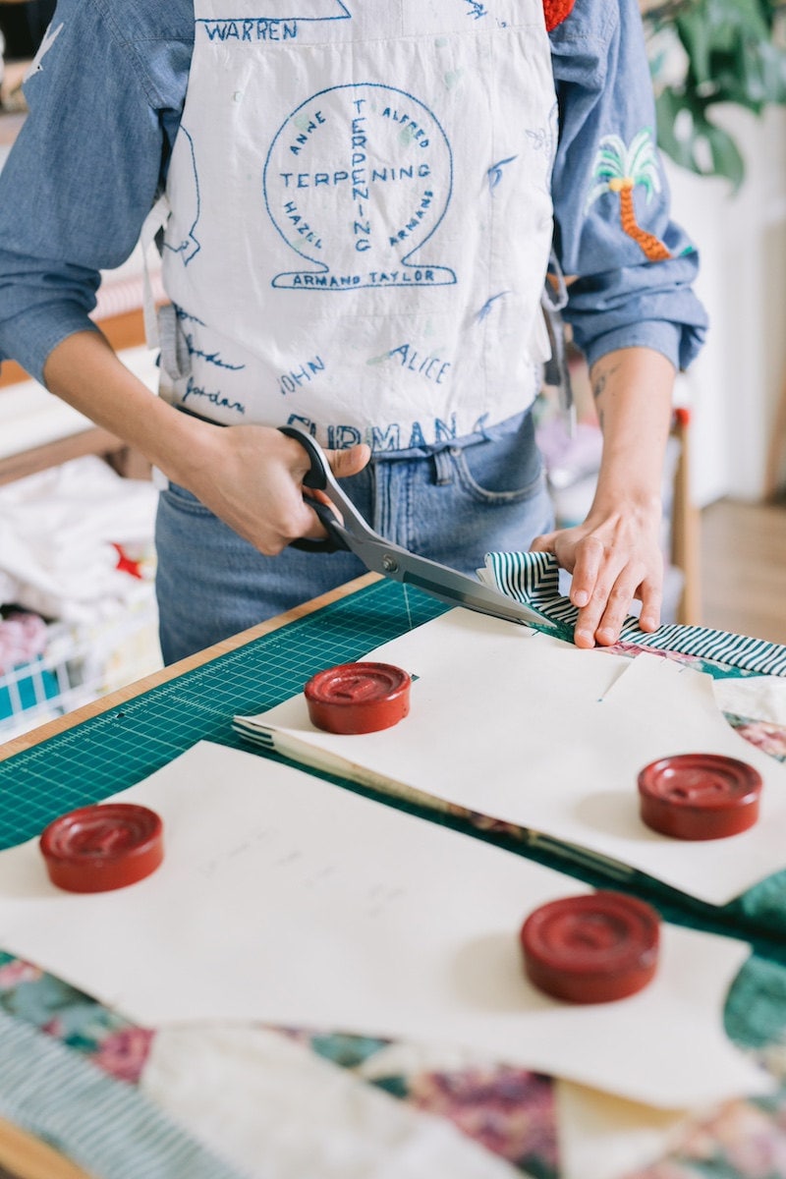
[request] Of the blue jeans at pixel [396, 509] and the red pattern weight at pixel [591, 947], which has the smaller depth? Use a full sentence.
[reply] Measured from the camera, the closer of the blue jeans at pixel [396, 509] and the red pattern weight at pixel [591, 947] is the red pattern weight.
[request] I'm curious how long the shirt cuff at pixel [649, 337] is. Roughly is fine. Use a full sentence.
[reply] A ruler laid along the shirt cuff at pixel [649, 337] would read about 0.1 m.
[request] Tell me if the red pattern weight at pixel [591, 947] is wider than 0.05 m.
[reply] yes
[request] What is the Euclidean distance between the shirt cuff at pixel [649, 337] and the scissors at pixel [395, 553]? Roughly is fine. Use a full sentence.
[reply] The actual distance between the shirt cuff at pixel [649, 337] and the scissors at pixel [395, 553] is close to 0.3 m.
